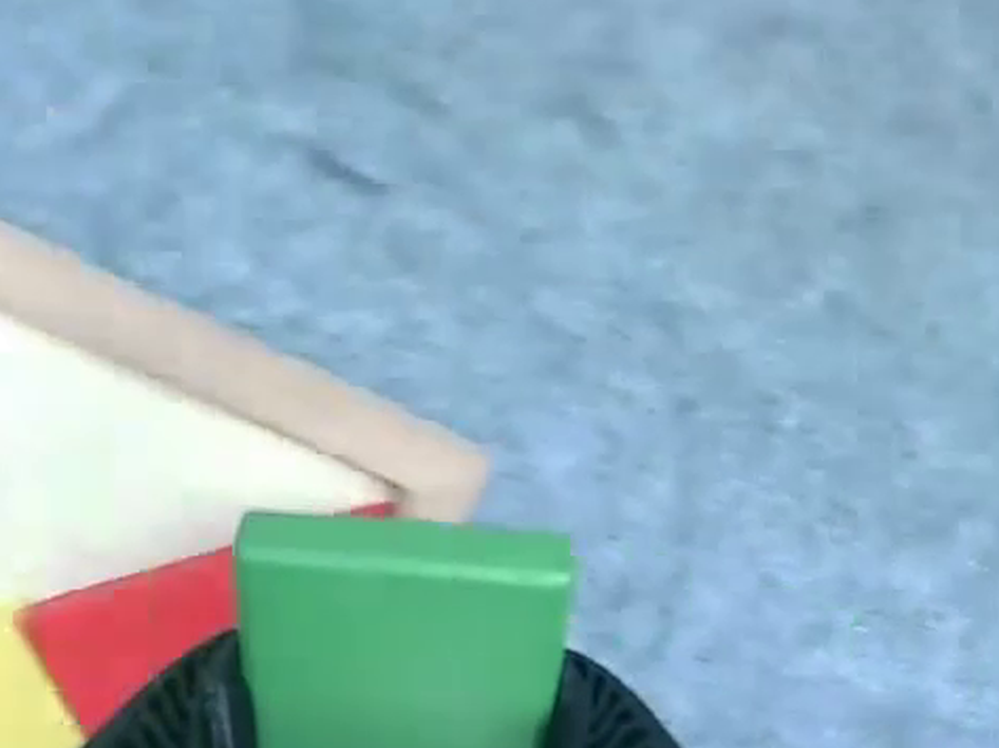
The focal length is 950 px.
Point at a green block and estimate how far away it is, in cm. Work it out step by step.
Position in the image: (400, 641)
Edge pixels: (241, 641), (561, 664)
Apparent span = sqrt((561 - 241)**2 + (664 - 641)**2) = 321 px
Actual span ~ 3.8 cm
Depth = focal length * actual span / apparent span = 950 * 3.8 / 321 = 11.2 cm
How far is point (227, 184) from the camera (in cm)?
14.4
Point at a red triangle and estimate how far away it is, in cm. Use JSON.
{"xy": [104, 637], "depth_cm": 16.4}
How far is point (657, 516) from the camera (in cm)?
16.4
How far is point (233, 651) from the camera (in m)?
0.119
